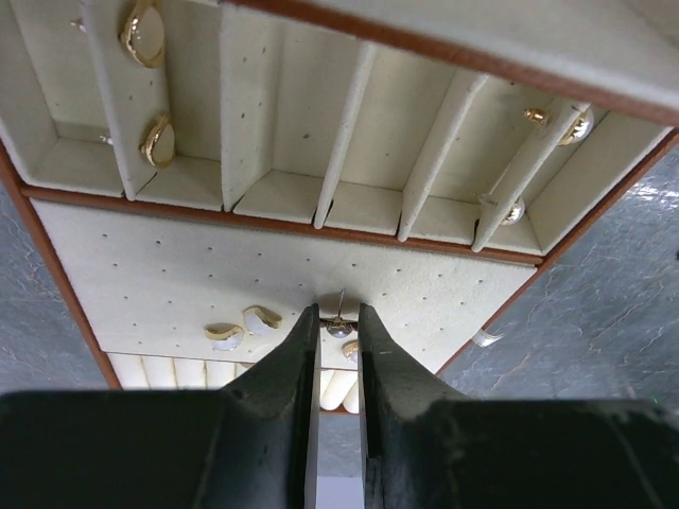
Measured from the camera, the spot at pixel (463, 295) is 14.3 cm away.
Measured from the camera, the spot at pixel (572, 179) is 11.7 cm away.
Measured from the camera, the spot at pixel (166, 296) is 14.3 cm away.
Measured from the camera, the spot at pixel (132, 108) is 9.4 cm away.
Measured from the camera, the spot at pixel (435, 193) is 12.7 cm away.
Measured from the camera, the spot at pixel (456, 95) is 9.8 cm away.
